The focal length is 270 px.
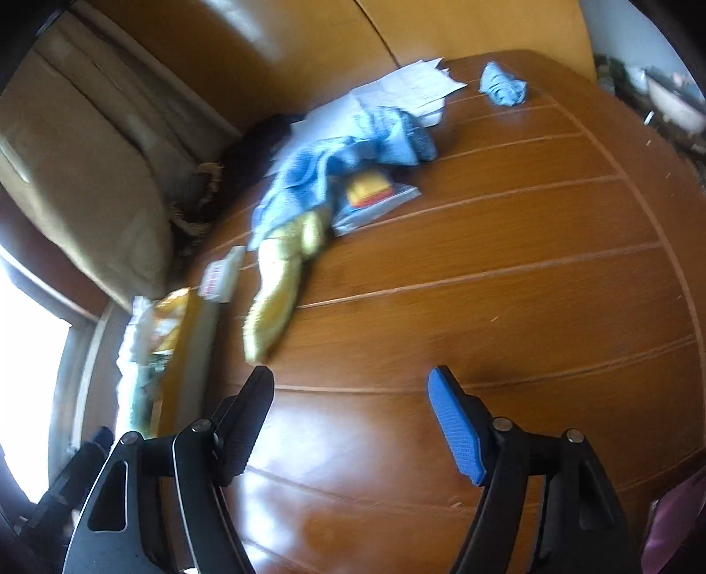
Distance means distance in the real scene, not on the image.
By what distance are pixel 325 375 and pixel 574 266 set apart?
0.542 ft

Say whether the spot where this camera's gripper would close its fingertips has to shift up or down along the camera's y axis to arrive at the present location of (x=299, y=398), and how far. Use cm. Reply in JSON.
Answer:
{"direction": "down", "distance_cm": 3.0}

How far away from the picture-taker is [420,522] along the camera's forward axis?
95 mm

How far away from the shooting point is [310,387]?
167mm

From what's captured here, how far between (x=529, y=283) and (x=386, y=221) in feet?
0.385

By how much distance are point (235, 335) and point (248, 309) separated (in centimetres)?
2.7

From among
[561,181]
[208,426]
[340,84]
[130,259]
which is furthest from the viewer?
[340,84]

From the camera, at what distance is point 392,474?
11.6 cm

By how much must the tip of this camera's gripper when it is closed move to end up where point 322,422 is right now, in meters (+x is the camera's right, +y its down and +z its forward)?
(-0.019, 0.039, 0.021)

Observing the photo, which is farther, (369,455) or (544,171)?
(544,171)

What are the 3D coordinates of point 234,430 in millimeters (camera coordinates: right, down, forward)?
(-37, 42, 72)

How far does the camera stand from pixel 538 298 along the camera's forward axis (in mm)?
120

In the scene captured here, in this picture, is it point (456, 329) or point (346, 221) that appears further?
point (346, 221)

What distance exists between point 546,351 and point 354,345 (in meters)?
0.111

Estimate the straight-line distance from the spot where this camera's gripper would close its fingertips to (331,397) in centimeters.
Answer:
3.8

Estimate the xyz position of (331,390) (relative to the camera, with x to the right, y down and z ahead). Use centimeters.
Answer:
(-1.3, 5.7, 15.9)

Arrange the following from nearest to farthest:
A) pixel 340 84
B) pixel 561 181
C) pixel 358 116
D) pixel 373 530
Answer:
pixel 373 530, pixel 561 181, pixel 358 116, pixel 340 84

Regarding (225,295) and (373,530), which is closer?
(373,530)

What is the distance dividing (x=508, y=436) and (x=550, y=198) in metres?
0.160

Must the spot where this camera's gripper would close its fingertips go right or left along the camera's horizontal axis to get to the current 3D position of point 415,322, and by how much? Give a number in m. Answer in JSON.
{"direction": "right", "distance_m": 0.036}

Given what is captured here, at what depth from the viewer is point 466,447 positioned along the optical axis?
0.068 m

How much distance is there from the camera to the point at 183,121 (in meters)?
0.446

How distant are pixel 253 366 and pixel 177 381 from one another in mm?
79

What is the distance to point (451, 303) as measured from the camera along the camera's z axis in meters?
0.147

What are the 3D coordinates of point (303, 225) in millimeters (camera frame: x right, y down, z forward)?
(-39, -58, 210)

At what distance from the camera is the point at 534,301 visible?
0.397ft

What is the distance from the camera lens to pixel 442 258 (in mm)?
164
